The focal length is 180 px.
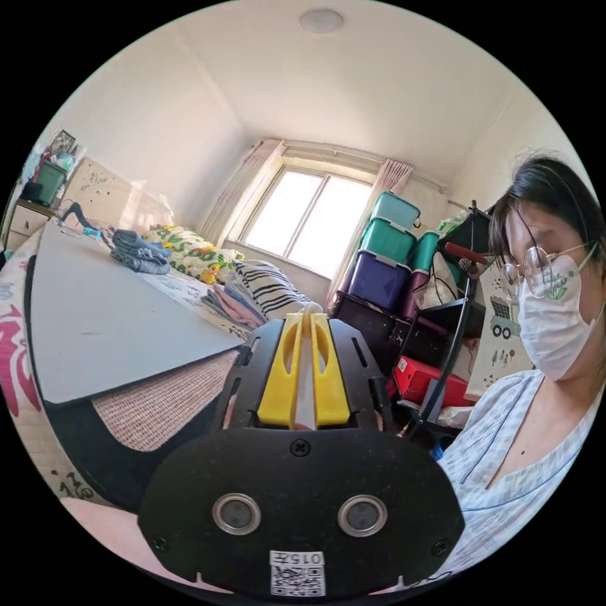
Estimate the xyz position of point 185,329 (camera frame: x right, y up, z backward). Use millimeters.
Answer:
(-289, -51, -375)

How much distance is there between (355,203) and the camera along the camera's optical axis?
2166 mm

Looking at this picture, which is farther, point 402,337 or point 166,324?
point 402,337

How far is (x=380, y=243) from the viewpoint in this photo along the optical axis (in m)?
1.342

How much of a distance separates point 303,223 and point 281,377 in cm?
248.9

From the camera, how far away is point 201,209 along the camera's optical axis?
2.200m

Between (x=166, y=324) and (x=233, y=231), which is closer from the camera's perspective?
(x=166, y=324)

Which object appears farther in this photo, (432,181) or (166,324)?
(432,181)

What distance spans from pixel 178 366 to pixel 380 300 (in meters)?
1.285

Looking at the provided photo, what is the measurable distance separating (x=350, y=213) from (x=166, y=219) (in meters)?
2.568

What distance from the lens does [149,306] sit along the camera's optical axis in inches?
14.03

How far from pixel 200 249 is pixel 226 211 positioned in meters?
0.965

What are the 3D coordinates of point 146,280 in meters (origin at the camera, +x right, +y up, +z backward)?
(-0.634, 0.113, -0.536)

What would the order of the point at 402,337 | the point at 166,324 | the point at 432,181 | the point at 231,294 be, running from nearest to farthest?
the point at 166,324, the point at 231,294, the point at 402,337, the point at 432,181

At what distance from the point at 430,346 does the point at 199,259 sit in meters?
1.996

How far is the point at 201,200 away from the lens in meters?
2.237

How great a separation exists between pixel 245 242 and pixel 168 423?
2.605 m

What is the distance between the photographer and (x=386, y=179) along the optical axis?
1.804 metres

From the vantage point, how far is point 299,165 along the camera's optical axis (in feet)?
7.722

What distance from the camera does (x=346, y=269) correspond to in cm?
171.2

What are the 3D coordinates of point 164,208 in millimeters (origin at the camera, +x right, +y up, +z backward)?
(-1927, 1377, -1745)

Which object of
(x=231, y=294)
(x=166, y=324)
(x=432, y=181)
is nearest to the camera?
(x=166, y=324)

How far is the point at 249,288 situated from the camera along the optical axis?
0.757 metres
